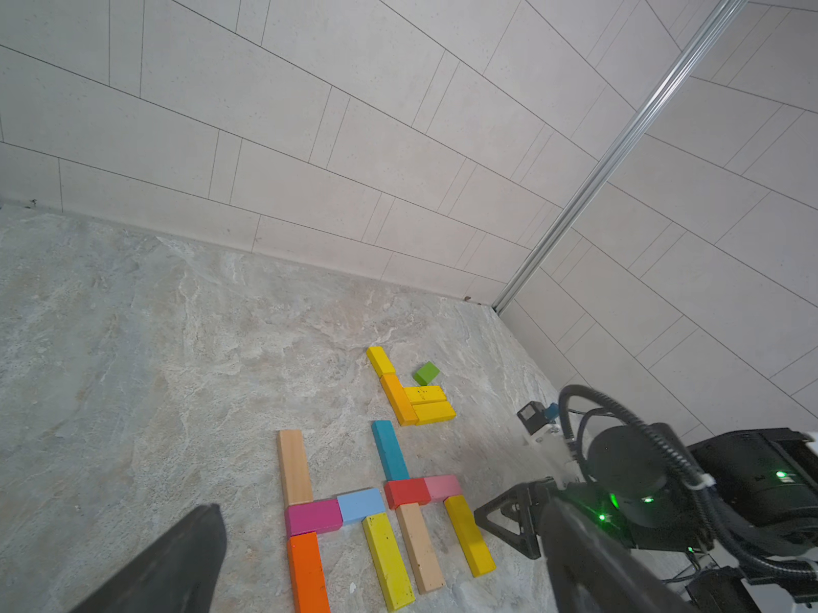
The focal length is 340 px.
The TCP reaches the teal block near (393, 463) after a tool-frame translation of 0.5 inches right, 11.5 inches down and 11.1 inches forward.
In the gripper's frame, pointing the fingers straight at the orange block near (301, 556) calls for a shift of 3.2 inches left and 10.1 inches down.
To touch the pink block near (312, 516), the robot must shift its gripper 3.1 inches left, 10.0 inches down and 7.1 inches forward.
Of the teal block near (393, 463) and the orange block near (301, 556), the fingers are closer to the orange block.
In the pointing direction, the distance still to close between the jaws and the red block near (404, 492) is 9.6 inches.
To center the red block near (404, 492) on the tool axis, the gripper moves 1.0 inches right and 11.9 inches down.
